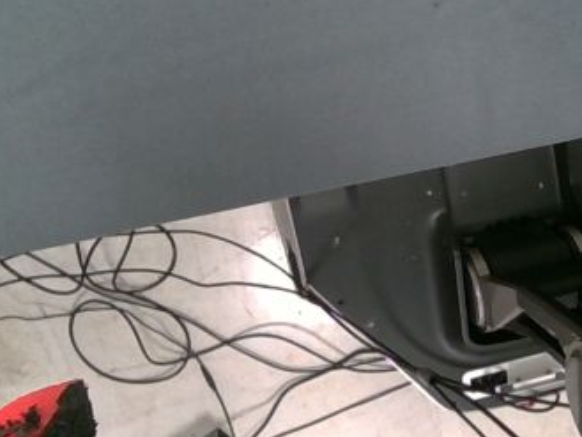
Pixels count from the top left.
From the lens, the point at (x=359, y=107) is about 11.1 inches away.
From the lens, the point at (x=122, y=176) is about 11.2 inches away.
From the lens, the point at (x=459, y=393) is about 41.0 inches away.
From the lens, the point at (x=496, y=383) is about 41.0 inches away.
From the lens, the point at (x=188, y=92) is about 10.8 inches away.
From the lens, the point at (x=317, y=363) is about 49.0 inches away.
